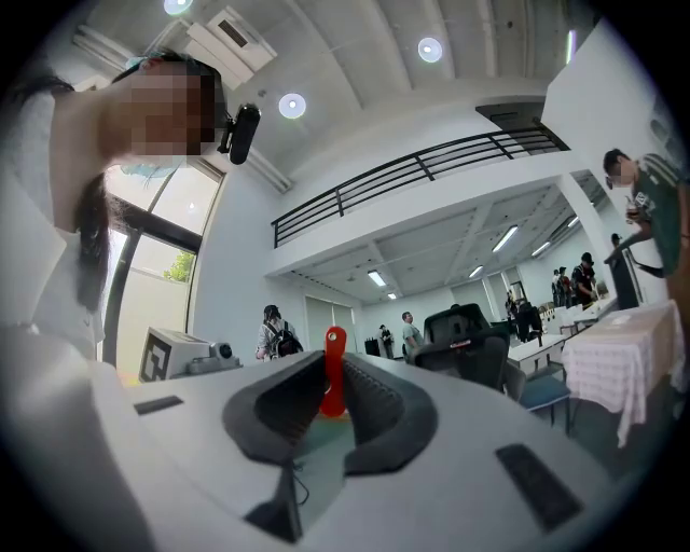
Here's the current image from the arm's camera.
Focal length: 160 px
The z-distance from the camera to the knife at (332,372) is 9.8 cm.
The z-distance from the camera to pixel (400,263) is 365.3 cm.
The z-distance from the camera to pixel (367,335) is 566.8 cm.
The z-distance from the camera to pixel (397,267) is 383.3 cm.
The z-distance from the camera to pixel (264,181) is 343.8 cm.
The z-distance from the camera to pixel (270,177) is 335.3 cm.
